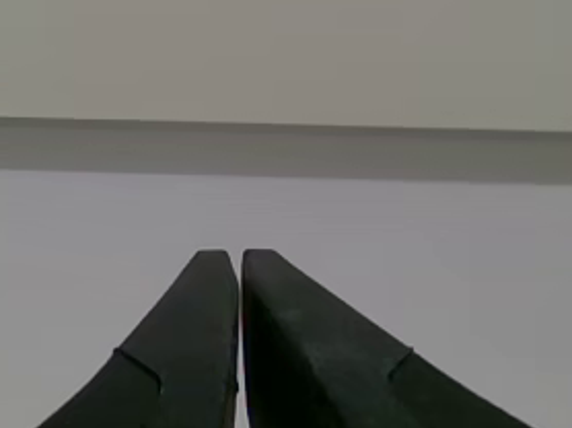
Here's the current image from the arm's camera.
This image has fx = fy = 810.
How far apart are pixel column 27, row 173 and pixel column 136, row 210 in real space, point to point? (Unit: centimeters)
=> 7.6 cm
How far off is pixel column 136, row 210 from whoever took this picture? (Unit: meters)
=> 0.533 m
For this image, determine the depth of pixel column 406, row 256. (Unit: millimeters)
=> 578 mm
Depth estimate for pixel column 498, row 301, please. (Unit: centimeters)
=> 60.0 cm
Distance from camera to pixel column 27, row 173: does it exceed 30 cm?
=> yep
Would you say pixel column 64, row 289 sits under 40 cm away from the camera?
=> nope
